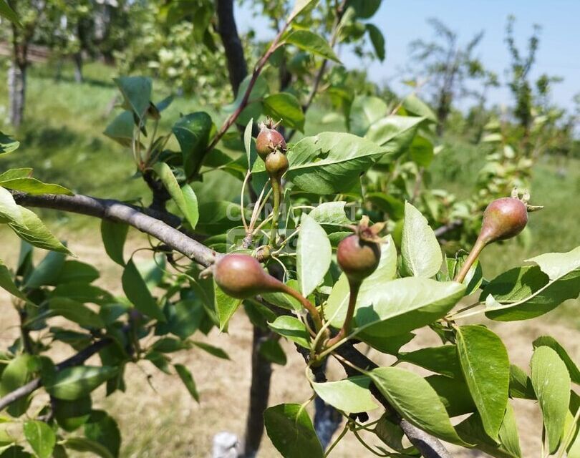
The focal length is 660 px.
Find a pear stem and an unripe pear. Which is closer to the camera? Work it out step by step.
Pear stem: pixel (276, 210), depth: about 31.4 cm
Unripe pear: pixel (243, 277), depth: about 24.3 cm
Compare the depths: 24.3 < 31.4
Closer to the camera: unripe pear
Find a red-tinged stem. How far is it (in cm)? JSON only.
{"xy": [349, 313], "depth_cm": 25.6}
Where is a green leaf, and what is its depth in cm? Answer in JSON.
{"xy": [395, 305], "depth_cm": 25.3}
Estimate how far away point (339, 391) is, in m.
0.263
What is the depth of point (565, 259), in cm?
28.8
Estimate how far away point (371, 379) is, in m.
0.270
